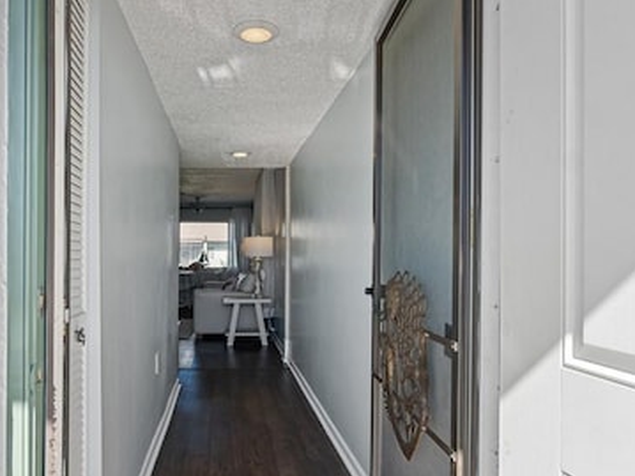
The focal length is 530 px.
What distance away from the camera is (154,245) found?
119 inches

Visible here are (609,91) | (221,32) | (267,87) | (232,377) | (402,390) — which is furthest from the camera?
(232,377)

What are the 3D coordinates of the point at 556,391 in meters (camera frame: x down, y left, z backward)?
(0.25, -0.38, -0.92)

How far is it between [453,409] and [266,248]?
6193 mm

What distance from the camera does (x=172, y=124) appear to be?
3802mm

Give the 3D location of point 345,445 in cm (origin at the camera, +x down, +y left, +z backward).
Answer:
(117, -14, -304)

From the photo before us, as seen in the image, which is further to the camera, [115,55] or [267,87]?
[267,87]

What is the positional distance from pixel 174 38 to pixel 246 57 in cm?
41

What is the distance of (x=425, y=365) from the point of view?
5.42 feet

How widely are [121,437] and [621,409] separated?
6.02 feet

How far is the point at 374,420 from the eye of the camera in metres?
2.28

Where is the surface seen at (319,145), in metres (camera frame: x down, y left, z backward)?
(-0.70, 0.01, -4.09)

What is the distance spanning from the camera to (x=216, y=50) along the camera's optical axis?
8.14 feet

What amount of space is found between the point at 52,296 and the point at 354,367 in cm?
214

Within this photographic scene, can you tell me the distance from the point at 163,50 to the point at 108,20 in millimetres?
602

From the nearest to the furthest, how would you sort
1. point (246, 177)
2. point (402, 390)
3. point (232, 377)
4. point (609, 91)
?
1. point (609, 91)
2. point (402, 390)
3. point (232, 377)
4. point (246, 177)

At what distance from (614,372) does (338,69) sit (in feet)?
7.75

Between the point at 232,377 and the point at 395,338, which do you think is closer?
the point at 395,338

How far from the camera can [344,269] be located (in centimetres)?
324

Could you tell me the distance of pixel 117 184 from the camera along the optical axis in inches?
79.5

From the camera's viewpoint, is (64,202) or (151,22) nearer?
(64,202)

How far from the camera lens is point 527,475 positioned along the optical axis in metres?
0.98

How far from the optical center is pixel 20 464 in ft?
2.76
